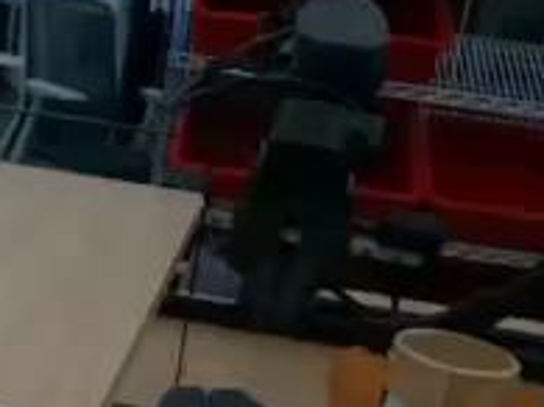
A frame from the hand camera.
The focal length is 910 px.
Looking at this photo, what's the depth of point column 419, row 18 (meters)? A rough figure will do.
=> Around 2.13 m
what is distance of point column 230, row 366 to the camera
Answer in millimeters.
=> Around 683 mm
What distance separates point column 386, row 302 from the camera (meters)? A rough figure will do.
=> Around 0.86 m
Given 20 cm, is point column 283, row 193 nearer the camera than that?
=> No
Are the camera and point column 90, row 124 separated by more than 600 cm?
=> No
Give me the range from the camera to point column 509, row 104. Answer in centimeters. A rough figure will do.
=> Around 220 cm
